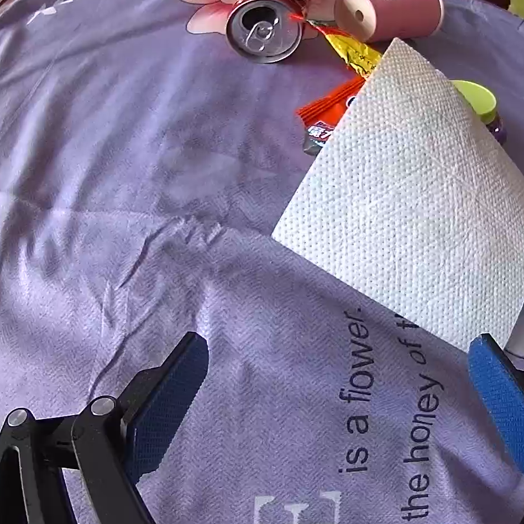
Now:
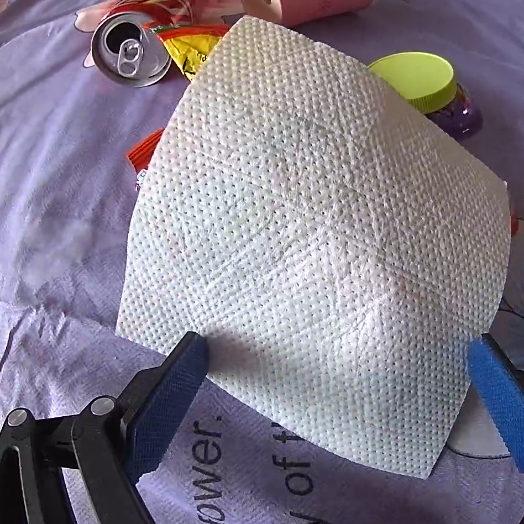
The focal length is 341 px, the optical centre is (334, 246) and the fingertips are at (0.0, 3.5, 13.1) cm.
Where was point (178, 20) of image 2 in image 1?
[304, 16]
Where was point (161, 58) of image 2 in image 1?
[285, 44]
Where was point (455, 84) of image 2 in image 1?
[495, 109]
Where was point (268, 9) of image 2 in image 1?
[359, 25]
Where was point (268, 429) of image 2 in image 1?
[392, 319]
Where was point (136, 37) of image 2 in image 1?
[270, 21]
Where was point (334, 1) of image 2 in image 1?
[408, 29]
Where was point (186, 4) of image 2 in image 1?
[307, 6]
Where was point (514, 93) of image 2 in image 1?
out of view
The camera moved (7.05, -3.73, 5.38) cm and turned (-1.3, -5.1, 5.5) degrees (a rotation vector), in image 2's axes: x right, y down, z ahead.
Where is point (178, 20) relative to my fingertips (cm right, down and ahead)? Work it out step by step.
Same point in image 1: (304, 16)
Lens distortion: too large to triangulate
Depth by eye ≈ 14.7 cm
Right of the camera ≈ -8.9 cm
Down from the camera ≈ -12.9 cm
From the fingertips = (right, down, depth) − fingertips = (-8.9, -12.9, 14.7) − (0.0, 3.5, 13.1) = (-8.9, -16.4, 1.6) cm
Would the fingertips close on that exact spot? no
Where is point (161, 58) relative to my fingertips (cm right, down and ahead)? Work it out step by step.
Same point in image 1: (285, 44)
Lens distortion: too large to triangulate
Depth by eye ≈ 15.4 cm
Right of the camera ≈ -9.9 cm
Down from the camera ≈ -10.7 cm
From the fingertips = (right, down, depth) − fingertips = (-9.9, -10.7, 15.4) − (0.0, 3.5, 13.1) = (-9.9, -14.2, 2.3) cm
Would the fingertips close on that exact spot? no
